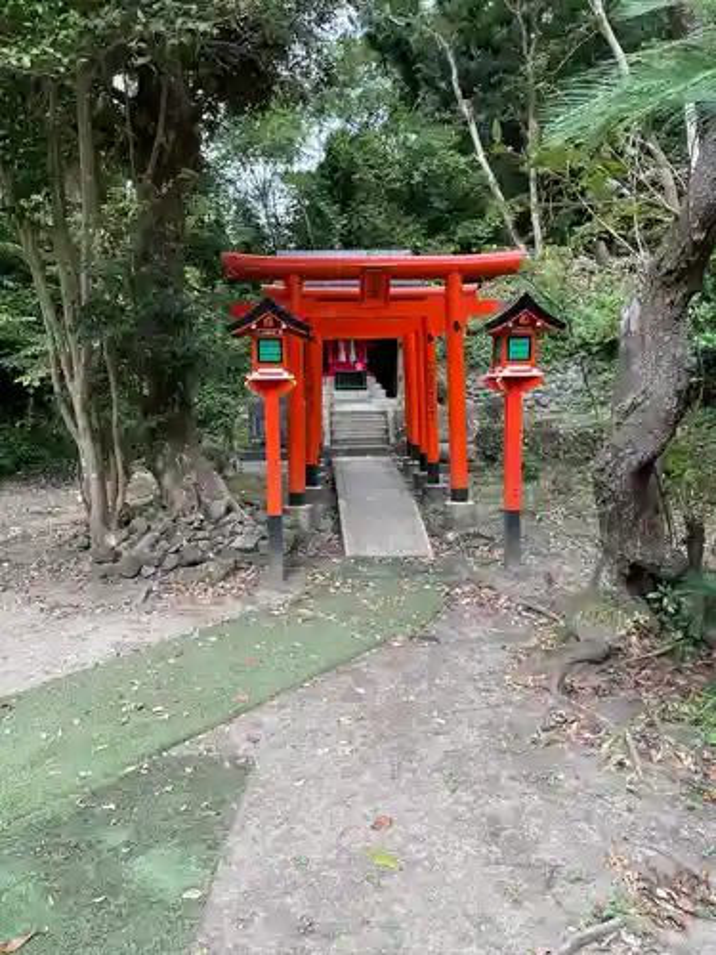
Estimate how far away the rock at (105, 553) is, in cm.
672.5
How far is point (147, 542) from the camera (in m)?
6.74
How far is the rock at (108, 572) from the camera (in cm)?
653.1
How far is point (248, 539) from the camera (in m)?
6.78
